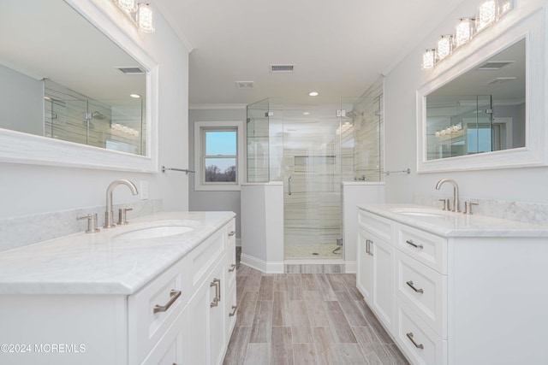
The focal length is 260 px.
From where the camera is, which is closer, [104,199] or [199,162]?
[104,199]

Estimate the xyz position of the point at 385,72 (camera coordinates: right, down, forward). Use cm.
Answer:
(129, -128, 298)

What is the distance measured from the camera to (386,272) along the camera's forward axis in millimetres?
1782

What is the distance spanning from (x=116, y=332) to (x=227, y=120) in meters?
4.12

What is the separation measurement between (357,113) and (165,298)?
3625 millimetres

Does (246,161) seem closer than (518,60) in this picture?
No

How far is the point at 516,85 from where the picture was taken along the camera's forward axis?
140 cm

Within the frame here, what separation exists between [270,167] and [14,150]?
2938 millimetres

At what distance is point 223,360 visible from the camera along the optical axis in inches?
58.2

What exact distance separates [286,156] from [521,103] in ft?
9.18

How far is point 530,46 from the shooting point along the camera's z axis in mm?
1297

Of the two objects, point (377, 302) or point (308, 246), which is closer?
point (377, 302)

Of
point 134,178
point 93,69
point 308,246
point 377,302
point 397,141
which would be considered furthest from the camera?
point 308,246

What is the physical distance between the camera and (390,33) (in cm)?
225

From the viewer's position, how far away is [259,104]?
151 inches

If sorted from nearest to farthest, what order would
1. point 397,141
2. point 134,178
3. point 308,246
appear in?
point 134,178 → point 397,141 → point 308,246

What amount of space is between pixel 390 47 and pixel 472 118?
1147 mm

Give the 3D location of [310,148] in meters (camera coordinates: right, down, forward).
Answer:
(0.57, -0.54, 4.03)

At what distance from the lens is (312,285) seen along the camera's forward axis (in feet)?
9.05

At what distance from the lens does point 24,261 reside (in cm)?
71

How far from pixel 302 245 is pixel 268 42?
2.69m

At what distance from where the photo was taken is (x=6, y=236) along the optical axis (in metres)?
0.83

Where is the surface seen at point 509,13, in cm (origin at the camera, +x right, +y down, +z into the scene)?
(130, -94, 142)
